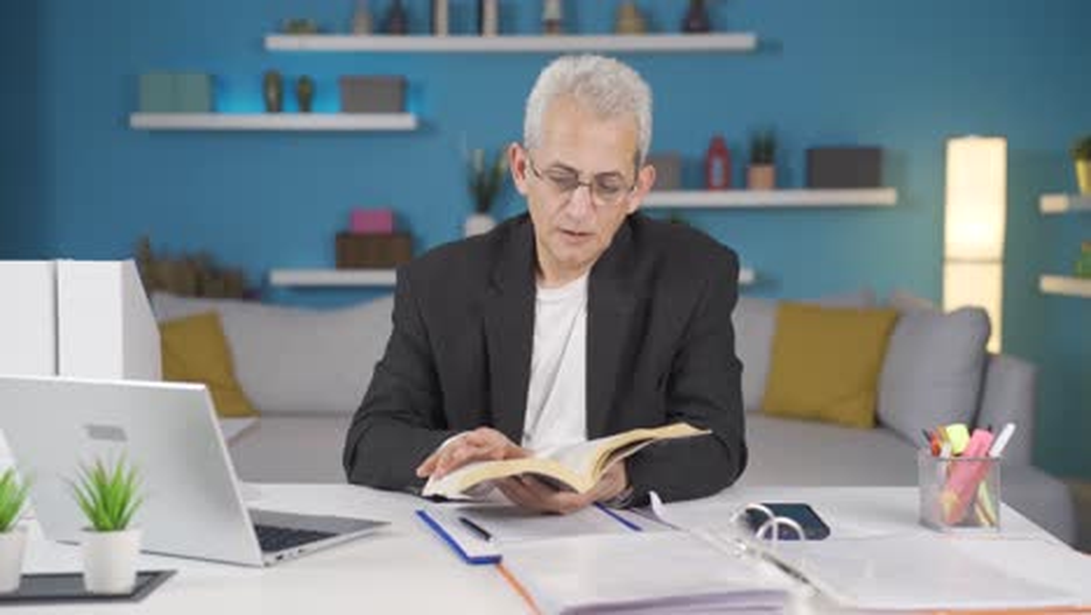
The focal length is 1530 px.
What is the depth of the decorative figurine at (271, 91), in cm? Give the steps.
Edge pixels: (272, 69), (272, 112)
Actual size across the line of sight: about 16.7 cm
Apparent size = 112 - 69 = 43 px
Distance from the camera = focal length * actual size / apparent size = 1530 * 16.7 / 43 = 594.2 cm
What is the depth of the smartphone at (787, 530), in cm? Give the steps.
Edge pixels: (742, 522), (826, 522)
Actual size across the line of sight: about 9.4 cm
Apparent size = 826 - 742 = 84 px
Distance from the camera = focal length * actual size / apparent size = 1530 * 9.4 / 84 = 171.2 cm
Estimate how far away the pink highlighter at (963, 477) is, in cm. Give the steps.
Edge pixels: (987, 429), (943, 522)
Actual size across the line of sight: about 12.0 cm
Apparent size = sqrt((987 - 943)^2 + (522 - 429)^2) = 103 px
Distance from the camera = focal length * actual size / apparent size = 1530 * 12.0 / 103 = 178.3 cm
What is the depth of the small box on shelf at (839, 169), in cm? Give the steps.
Edge pixels: (805, 166), (883, 166)
Actual size across the line of sight: about 29.9 cm
Apparent size = 883 - 805 = 78 px
Distance from the camera = focal length * actual size / apparent size = 1530 * 29.9 / 78 = 586.5 cm
